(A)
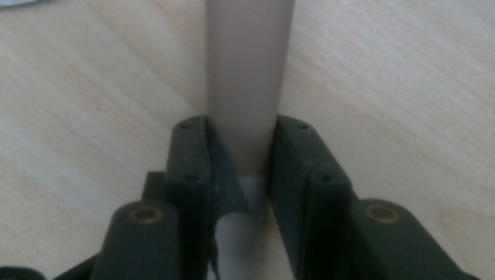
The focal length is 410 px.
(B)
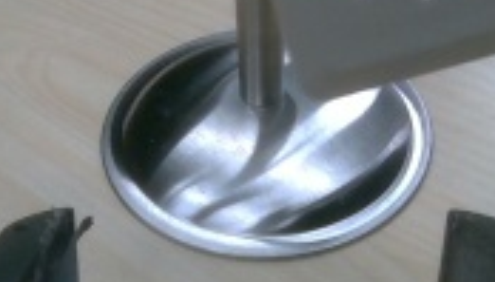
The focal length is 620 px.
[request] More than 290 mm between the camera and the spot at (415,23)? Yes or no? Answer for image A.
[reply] No.
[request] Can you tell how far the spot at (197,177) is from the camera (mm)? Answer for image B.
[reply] About 265 mm from the camera.
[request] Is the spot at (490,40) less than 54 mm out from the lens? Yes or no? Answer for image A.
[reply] No.
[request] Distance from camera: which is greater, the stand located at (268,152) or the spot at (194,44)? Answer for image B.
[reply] I'd go with the spot at (194,44).
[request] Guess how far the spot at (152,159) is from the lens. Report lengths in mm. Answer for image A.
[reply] Roughly 120 mm from the viewpoint.
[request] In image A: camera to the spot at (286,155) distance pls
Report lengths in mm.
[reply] It's about 87 mm away.
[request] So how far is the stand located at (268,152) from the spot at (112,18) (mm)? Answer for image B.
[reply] It comes to 142 mm.
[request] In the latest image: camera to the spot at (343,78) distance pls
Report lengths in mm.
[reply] About 146 mm.
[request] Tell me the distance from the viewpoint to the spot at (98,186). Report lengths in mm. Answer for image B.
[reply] Close to 268 mm.
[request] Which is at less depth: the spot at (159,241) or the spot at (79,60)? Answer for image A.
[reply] Closer: the spot at (159,241)
